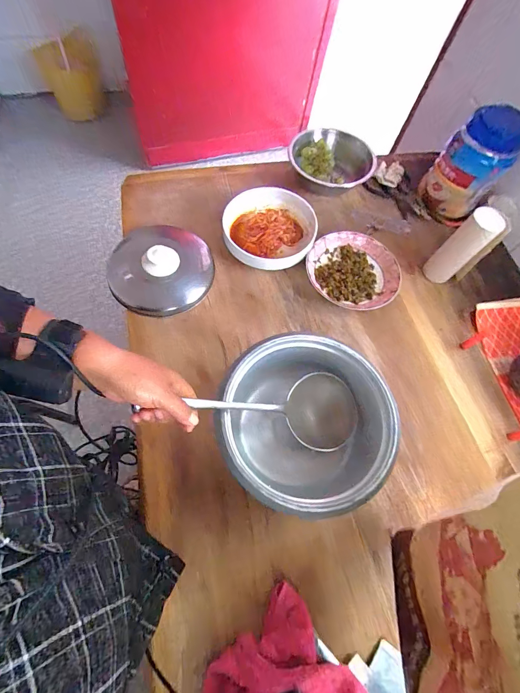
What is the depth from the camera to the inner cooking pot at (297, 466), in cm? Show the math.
Opposite edges: (214, 423), (400, 423)
Real span parallel to the image plane: about 28.7 cm
Span in the image = 400 - 214 = 186 px
Focal length: about 330 px
Depth = focal length * real span / span in the image = 330 * 28.7 / 186 = 50.9 cm
